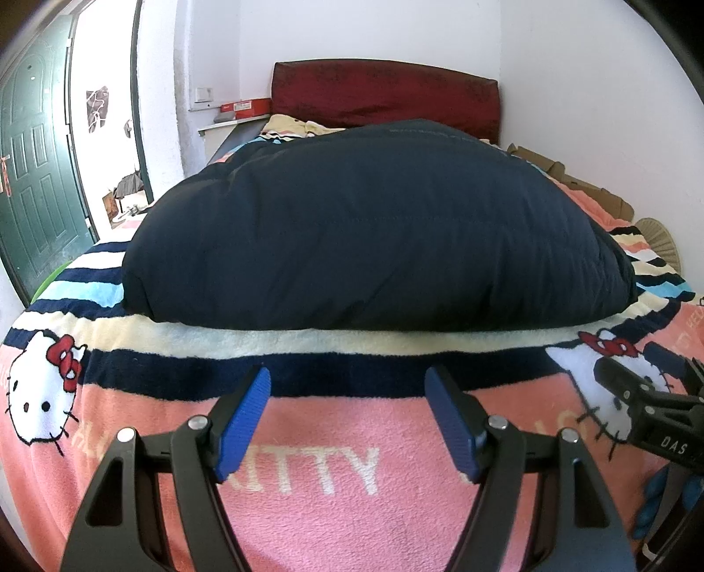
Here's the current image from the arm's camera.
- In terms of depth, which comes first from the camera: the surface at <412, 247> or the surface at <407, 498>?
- The surface at <407, 498>.
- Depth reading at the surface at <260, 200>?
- Approximately 143 mm.
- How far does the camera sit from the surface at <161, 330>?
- Approximately 184 mm.
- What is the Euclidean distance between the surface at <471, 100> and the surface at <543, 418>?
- Approximately 1820 mm.
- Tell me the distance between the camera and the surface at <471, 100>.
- Approximately 1227 mm.
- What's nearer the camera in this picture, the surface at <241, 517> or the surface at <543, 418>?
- The surface at <241, 517>.
